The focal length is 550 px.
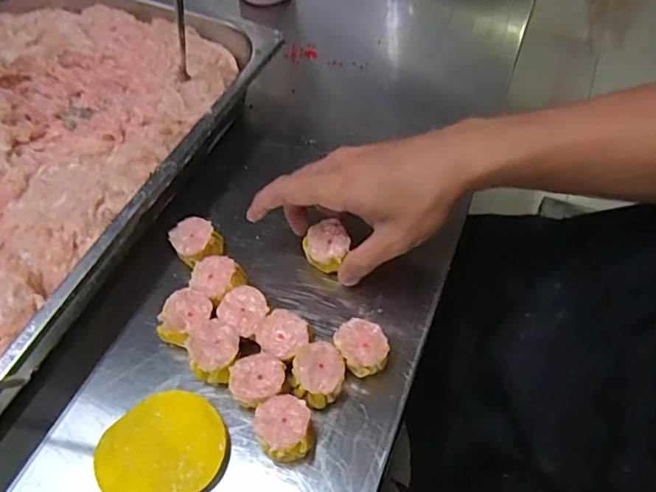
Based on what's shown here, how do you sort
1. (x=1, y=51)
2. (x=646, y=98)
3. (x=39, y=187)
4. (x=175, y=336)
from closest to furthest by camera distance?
1. (x=646, y=98)
2. (x=175, y=336)
3. (x=39, y=187)
4. (x=1, y=51)

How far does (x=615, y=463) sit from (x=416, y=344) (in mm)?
152

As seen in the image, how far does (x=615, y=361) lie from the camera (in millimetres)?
401

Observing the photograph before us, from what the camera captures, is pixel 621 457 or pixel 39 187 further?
pixel 39 187

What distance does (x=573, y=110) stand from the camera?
36.5 centimetres

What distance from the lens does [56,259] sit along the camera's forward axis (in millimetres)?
415

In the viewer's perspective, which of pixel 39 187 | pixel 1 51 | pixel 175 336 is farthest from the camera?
pixel 1 51

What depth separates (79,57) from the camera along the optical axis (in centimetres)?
57.6

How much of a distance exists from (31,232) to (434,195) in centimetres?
30.7

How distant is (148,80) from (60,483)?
358 mm

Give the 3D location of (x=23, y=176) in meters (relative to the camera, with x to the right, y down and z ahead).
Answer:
(-0.262, -0.060, 0.474)

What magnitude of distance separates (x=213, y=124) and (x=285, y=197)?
0.118 meters

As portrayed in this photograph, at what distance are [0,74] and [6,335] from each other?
318 millimetres

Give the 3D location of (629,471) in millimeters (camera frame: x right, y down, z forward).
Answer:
(196, 147, 359)

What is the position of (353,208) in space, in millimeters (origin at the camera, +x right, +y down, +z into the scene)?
(18, -27, 394)

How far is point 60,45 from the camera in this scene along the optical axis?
57.1 cm

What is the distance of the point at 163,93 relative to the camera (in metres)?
0.506

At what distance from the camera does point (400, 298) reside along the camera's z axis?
52.2 centimetres

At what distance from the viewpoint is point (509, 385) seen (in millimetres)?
484

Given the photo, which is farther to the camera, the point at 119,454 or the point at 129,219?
the point at 129,219

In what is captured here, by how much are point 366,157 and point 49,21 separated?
0.427 meters

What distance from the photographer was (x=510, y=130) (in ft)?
1.202
